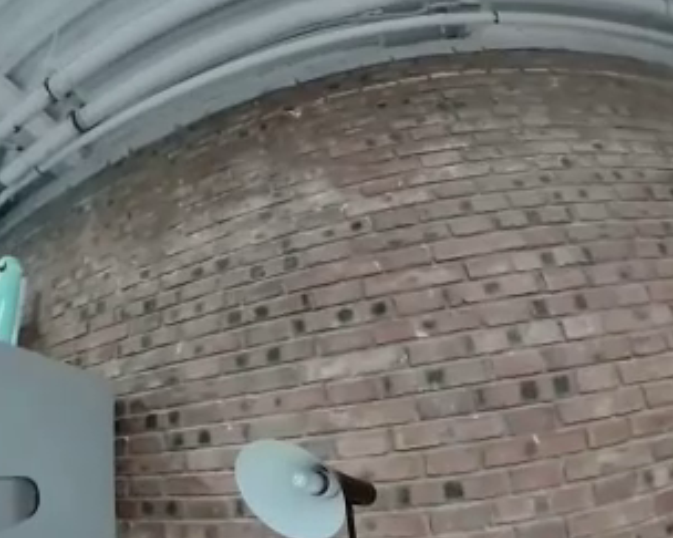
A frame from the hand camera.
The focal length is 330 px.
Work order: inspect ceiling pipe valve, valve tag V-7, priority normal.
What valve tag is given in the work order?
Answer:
V-7
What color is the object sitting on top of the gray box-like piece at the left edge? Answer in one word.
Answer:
Turquoise
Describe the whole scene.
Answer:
The view tilts up at a weathered brick wall dotted with dark spots, with pale pipes running along the ceiling above it. A lamp with a light shade and a visible bulb stands near the bottom. A gray box-like piece is at the lower left, with part of a turquoise object above it.
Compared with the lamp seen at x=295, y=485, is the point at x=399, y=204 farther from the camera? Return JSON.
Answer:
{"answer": true}
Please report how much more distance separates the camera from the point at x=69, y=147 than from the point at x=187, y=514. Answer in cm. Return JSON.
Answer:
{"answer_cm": 49.5}
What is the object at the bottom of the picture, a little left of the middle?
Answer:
A lamp with a pale shade
